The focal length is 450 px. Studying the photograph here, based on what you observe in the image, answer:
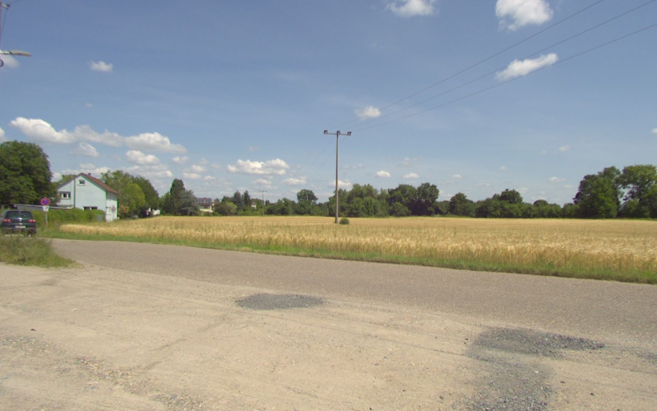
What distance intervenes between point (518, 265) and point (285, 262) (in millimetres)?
6009

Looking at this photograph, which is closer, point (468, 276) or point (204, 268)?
point (468, 276)

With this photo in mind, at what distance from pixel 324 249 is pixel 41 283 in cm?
828

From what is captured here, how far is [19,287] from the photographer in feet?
29.8

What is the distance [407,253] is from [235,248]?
666 cm

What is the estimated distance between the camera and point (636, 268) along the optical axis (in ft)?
32.1

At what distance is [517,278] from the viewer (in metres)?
9.44

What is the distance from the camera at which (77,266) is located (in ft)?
40.4

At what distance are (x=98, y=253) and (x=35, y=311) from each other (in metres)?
8.93

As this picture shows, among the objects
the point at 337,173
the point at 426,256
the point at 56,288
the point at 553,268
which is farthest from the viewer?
the point at 337,173

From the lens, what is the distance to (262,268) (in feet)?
36.9

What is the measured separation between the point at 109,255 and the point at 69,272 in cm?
337

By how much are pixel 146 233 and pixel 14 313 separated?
1779 centimetres

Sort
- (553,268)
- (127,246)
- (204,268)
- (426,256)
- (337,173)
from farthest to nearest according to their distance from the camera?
(337,173), (127,246), (426,256), (204,268), (553,268)

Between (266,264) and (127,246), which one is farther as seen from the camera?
(127,246)

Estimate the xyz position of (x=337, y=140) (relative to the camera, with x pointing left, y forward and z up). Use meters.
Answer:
(-1.23, 61.79, 8.58)

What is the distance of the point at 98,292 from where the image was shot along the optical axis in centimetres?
847

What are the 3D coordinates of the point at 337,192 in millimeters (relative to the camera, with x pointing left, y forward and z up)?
(-1279, 61665, 1671)

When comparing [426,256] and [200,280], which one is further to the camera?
[426,256]

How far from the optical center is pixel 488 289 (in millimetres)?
7936

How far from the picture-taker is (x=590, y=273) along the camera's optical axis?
926 centimetres

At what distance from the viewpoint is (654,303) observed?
658 centimetres

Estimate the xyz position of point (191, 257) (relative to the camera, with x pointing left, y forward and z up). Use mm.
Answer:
(4133, 13822, -1527)
